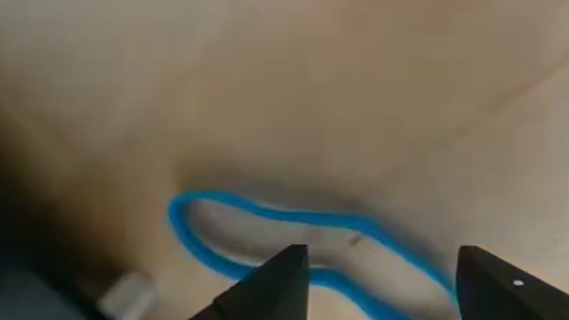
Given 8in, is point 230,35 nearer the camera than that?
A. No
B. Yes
B

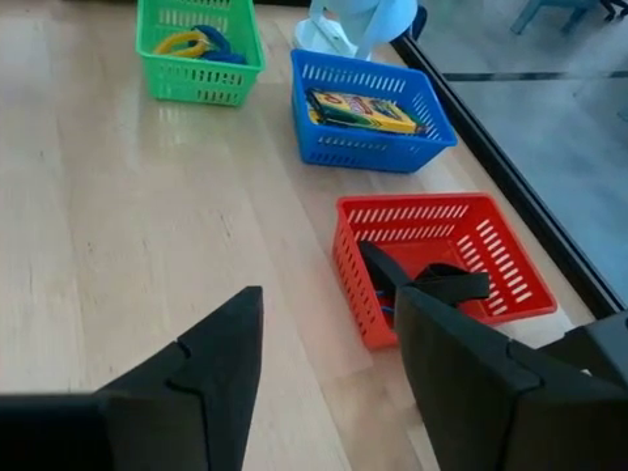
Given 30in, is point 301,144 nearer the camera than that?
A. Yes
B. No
A

